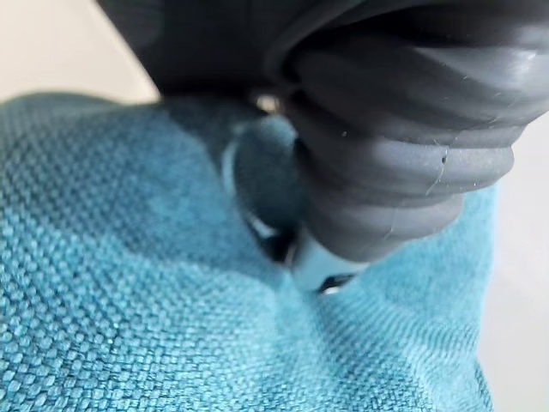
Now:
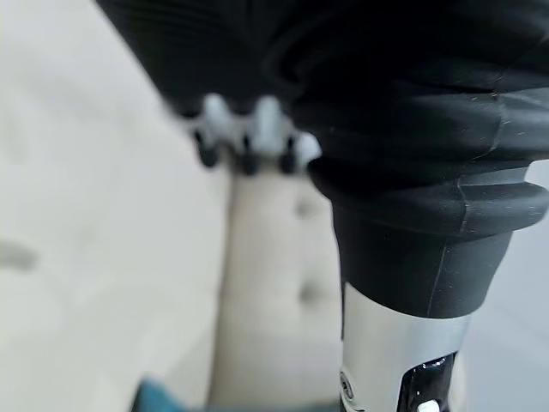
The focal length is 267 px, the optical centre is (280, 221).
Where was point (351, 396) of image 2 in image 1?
moved
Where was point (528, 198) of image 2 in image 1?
moved
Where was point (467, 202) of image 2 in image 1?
moved
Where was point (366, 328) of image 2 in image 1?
moved
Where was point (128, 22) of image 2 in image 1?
on the gripper
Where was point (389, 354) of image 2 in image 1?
moved
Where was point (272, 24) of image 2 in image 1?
on the gripper
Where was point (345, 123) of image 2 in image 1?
on the gripper
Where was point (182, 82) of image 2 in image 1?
on the gripper
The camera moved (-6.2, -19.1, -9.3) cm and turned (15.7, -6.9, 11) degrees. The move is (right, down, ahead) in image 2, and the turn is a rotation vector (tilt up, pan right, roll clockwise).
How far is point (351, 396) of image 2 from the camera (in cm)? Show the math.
In image 1: it moved, so can't triangulate
Depth ≈ 13.1 cm
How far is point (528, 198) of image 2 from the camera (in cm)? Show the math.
In image 1: it moved, so can't triangulate
Depth ≈ 7.6 cm
